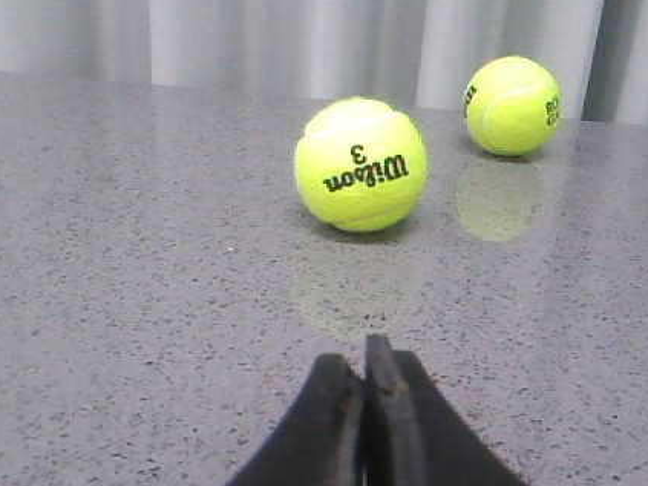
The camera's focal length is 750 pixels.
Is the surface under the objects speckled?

Yes, it is covered in small dark specks.

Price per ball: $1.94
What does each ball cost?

Each ball costs $1.94.

What distance separates pixel x=498, y=140 from the point at x=360, y=166?

7.2 in

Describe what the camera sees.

Two yellow-green balls with black printing rest on a shiny grey speckled surface, one nearer and one farther back to the right. Dark gripper fingers reach in from the bottom edge, and a pale ridged backdrop runs along the top.

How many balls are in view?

Two balls

Can you tell how far pixel x=314, y=5 is from the camera?

24.1 in

What's the depth of the point at x=360, y=166 in this frame?

13.7 in

